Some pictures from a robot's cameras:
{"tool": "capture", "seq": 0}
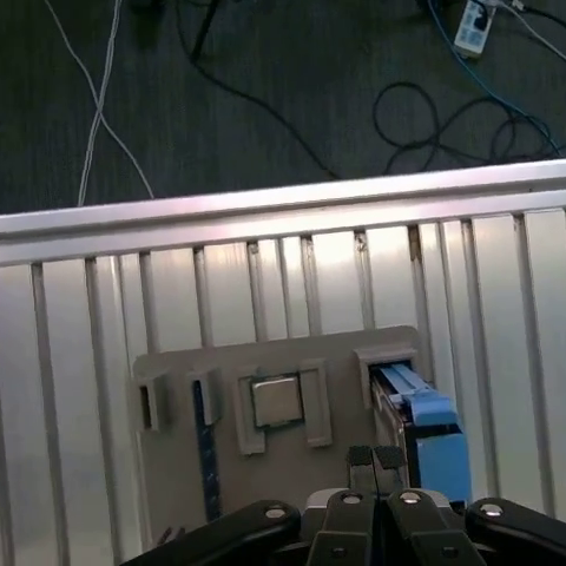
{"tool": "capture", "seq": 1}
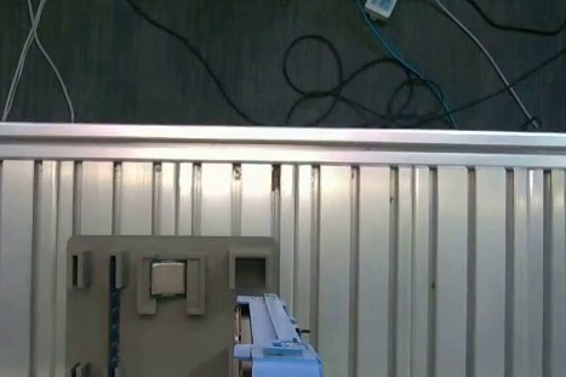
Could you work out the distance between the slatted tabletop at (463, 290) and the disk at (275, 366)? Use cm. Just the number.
41.9
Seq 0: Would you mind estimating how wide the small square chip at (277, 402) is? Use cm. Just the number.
3.2
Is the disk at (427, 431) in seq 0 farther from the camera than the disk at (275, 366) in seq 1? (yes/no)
yes
